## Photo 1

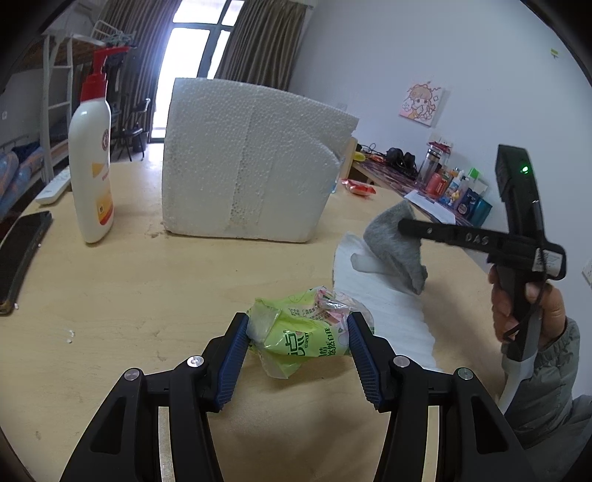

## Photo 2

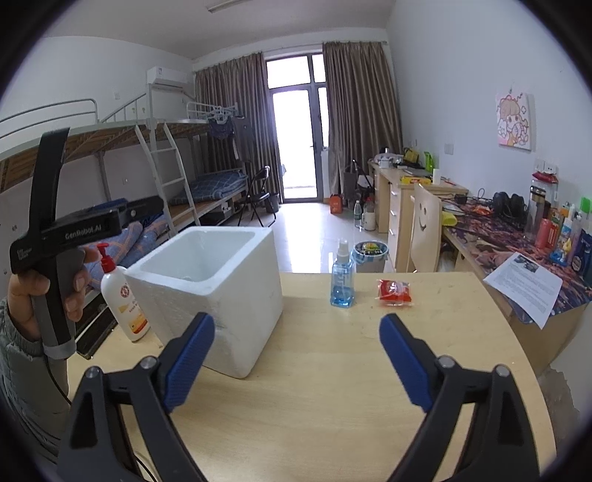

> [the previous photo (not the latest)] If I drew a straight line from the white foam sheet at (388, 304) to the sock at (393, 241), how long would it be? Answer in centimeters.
Approximately 7.0 cm.
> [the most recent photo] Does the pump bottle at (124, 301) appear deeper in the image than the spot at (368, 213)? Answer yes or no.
No
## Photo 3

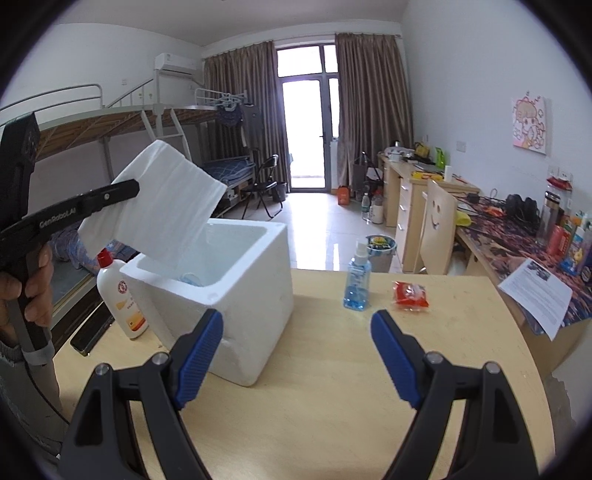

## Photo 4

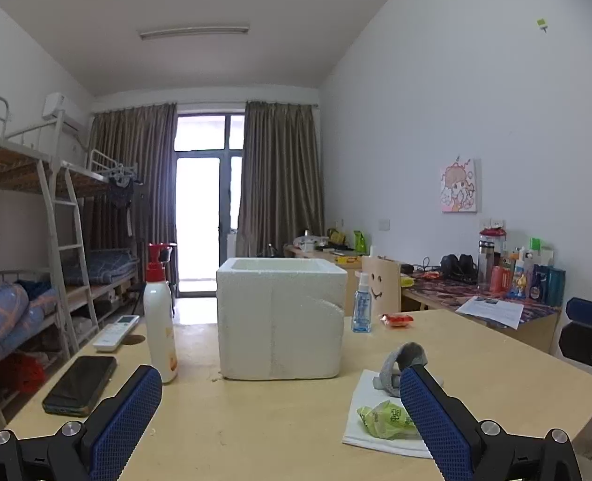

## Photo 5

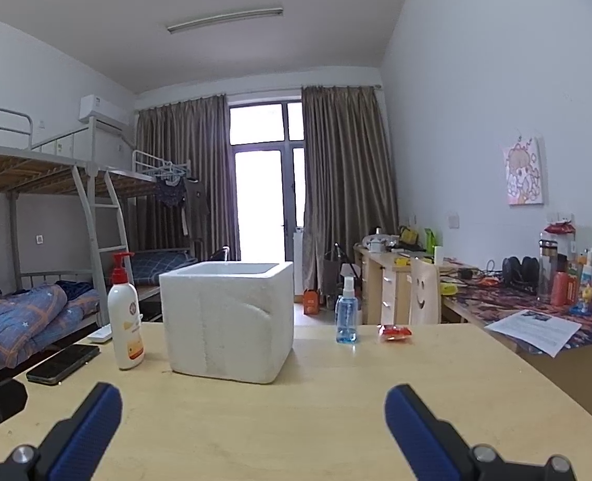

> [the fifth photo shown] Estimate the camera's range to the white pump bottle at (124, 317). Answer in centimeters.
That's 45.6 cm.
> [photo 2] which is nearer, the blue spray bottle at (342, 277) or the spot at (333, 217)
I'd say the blue spray bottle at (342, 277).
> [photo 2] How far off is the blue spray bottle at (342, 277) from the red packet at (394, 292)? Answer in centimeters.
Close to 10.5 cm.
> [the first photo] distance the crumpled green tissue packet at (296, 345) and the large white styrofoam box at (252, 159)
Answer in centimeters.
My estimate is 16.3 cm.
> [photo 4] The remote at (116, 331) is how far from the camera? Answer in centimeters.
Roughly 47.9 cm.
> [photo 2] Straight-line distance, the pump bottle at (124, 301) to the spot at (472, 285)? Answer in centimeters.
Looks like 71.2 cm.
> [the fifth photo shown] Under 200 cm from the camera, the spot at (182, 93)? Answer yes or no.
No
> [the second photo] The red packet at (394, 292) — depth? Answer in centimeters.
It's 38.2 cm away.
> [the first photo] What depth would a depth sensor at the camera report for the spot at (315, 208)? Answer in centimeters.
Around 24.8 cm.
